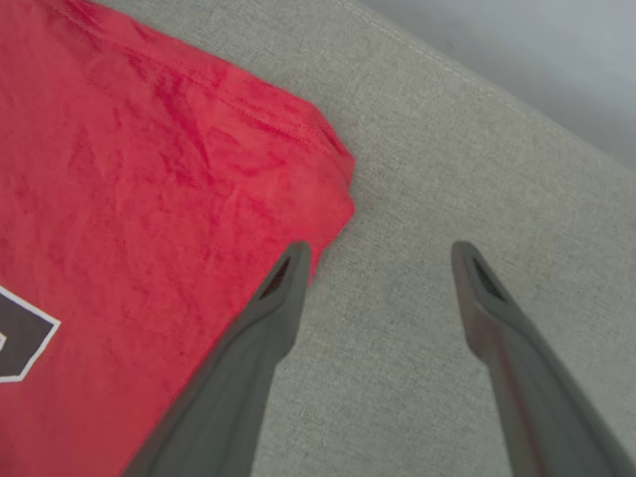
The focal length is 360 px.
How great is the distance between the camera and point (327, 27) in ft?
0.635

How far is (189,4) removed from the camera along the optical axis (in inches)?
7.51

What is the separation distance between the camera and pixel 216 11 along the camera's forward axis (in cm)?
19.1

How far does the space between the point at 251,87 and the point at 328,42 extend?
0.164 feet

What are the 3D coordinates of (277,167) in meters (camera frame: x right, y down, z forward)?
(-0.020, -0.036, 0.185)

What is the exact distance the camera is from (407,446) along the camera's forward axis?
0.623 ft

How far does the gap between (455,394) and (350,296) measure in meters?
0.081

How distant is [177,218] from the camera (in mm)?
187

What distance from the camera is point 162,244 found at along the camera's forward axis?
0.187 m

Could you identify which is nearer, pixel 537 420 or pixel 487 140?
pixel 537 420

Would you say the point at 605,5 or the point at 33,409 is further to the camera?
the point at 605,5

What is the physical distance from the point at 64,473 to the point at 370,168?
8.58 inches

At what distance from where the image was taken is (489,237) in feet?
0.618

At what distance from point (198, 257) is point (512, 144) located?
0.183 meters

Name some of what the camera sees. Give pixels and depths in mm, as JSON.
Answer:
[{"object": "pale wall", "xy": [603, 44], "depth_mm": 271}]

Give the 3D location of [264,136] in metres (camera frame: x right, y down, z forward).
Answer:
(-0.027, -0.052, 0.185)

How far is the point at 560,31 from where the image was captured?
0.286 m

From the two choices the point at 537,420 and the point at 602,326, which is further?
the point at 602,326
